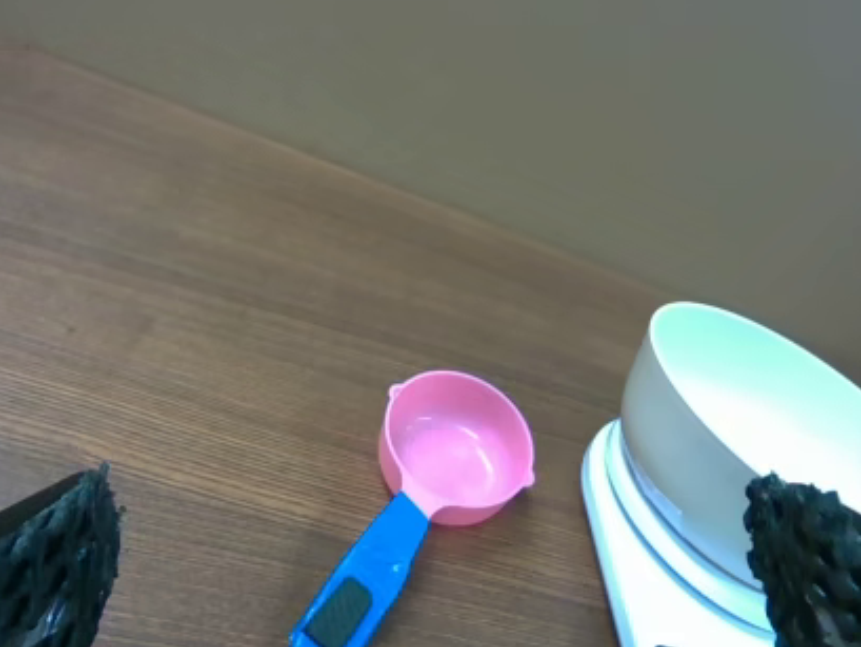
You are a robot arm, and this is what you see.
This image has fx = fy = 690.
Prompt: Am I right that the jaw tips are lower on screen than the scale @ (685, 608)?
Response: No.

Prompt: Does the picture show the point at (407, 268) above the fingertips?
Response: Yes.

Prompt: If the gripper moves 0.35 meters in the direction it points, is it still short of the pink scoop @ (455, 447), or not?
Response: No

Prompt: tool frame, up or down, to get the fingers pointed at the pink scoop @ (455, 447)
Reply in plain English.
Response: In the gripper's own frame, the vertical direction toward the pink scoop @ (455, 447) is down.

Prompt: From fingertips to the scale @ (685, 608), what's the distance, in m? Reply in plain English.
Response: Straight-line range from the fingertips to the scale @ (685, 608): 0.260 meters.

